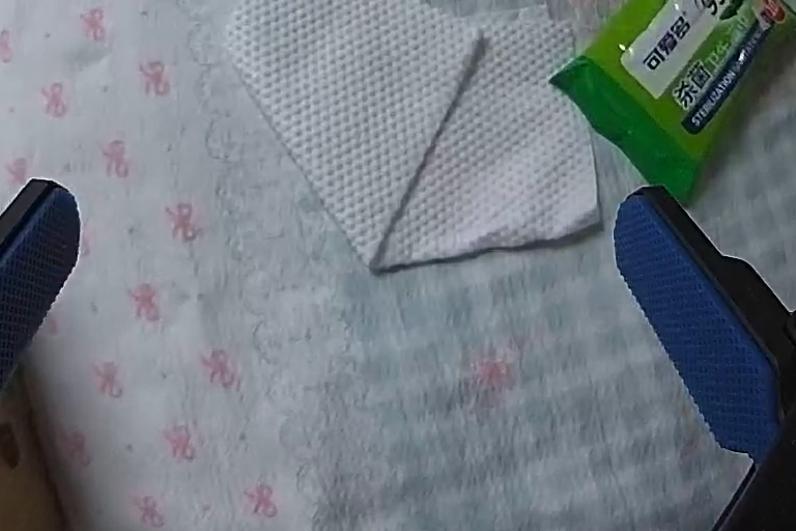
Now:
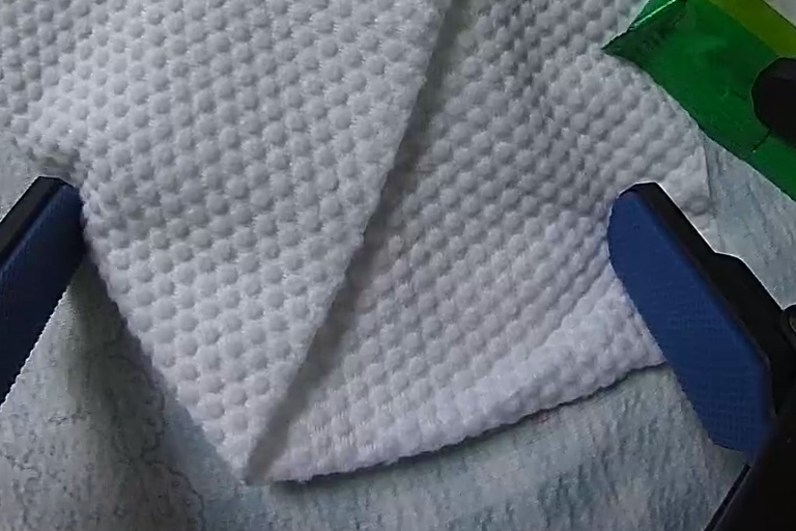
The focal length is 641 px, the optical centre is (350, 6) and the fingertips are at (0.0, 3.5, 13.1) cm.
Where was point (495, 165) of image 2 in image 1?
[483, 132]
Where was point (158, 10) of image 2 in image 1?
[341, 52]
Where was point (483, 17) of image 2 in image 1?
[482, 68]
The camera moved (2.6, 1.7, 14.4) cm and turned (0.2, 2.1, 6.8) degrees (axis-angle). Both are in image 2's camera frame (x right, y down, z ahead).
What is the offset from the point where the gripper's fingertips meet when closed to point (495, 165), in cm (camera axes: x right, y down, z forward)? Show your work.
In image 1: (483, 132)
Lens distortion: small
With the camera's turn undone = (483, 132) rotated by (-0.2, -2.1, -6.8) degrees = (473, 118)
Shift in y = 118 − 165 = -47 px
Pixels from centre = 118 − 6 = 112 px
Depth = (focal length × move down − pixels from centre × move ahead) / shift = (641 × 1.7 − 112 × 14.4) / (-47) = (1089.7 − 1612.8) / (-47) = -523.1 / (-47) = 11.1 cm
Right of the camera ≈ 2.6 cm
Down from the camera ≈ 2.9 cm
Offset = (right, down, depth) − fingertips = (2.6, 2.9, 11.1) − (0.0, 3.5, 13.1) = (2.6, -0.6, -2.0) cm
Between the fingers? maybe
